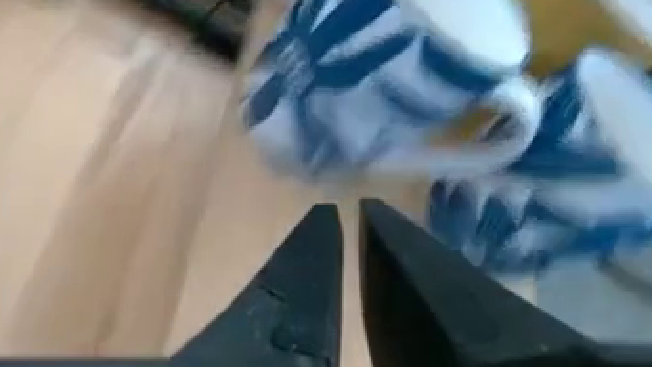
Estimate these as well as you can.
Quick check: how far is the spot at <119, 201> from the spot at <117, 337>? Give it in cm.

about 8.7 centimetres

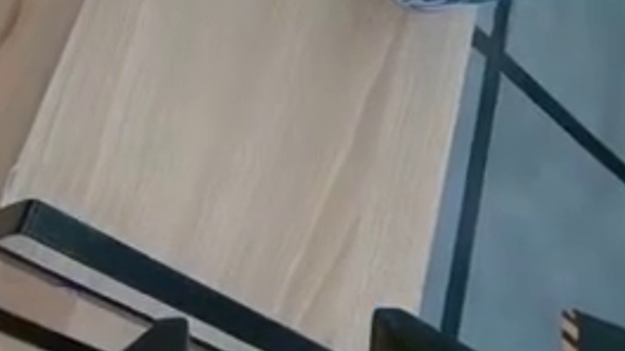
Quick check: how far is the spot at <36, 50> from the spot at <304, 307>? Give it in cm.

about 21.2 centimetres

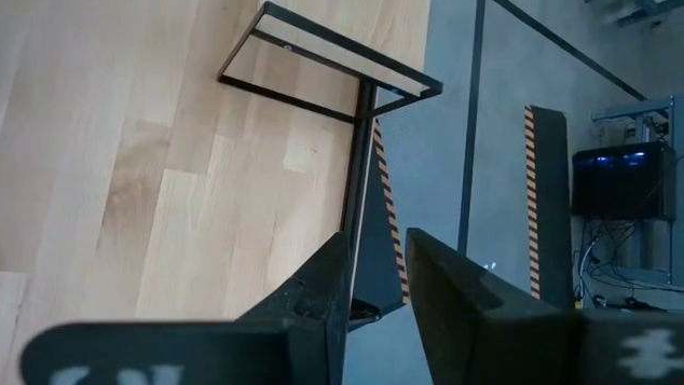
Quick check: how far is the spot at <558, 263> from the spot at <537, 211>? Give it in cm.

about 41.4 centimetres

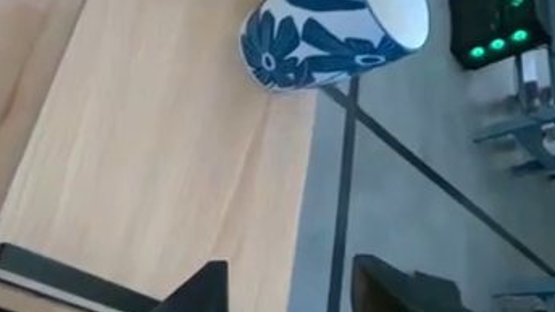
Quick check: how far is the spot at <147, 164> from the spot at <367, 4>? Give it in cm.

about 15.4 centimetres

